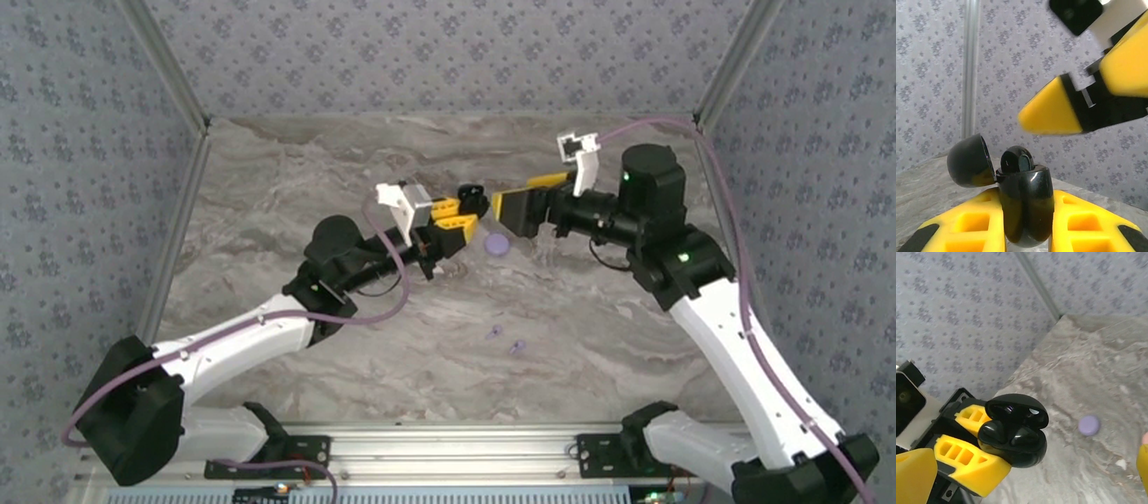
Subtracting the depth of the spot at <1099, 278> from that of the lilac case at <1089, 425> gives -168mm.
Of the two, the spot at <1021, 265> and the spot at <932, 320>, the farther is the spot at <1021, 265>.
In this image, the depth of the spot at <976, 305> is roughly 752mm.
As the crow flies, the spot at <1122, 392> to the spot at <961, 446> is 434mm.
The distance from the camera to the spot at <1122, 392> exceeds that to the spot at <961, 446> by 322mm.
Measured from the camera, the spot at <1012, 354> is 881mm away.
